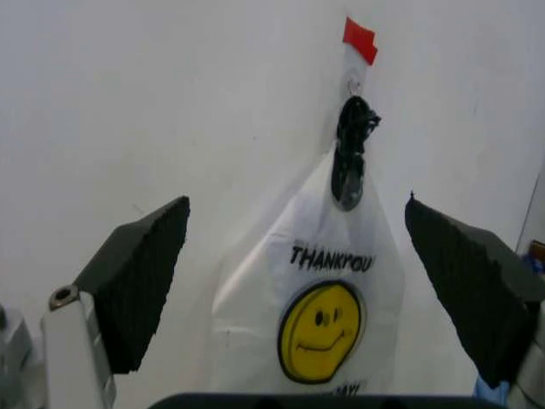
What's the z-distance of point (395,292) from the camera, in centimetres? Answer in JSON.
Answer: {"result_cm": 46.3}
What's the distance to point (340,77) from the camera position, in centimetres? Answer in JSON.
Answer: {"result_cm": 39.3}
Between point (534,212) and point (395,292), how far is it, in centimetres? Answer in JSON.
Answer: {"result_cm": 41.0}
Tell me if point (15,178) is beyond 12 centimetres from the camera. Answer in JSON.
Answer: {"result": true}
